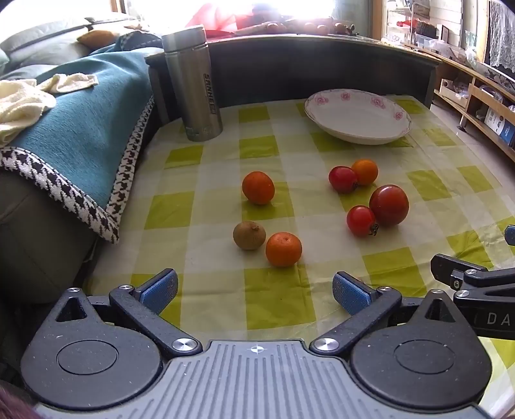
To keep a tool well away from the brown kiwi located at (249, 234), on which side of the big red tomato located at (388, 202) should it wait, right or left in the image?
right

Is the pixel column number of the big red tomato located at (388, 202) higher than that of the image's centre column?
yes

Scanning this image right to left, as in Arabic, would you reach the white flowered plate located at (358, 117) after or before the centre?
before

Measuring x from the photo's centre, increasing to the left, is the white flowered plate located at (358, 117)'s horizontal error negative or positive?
negative

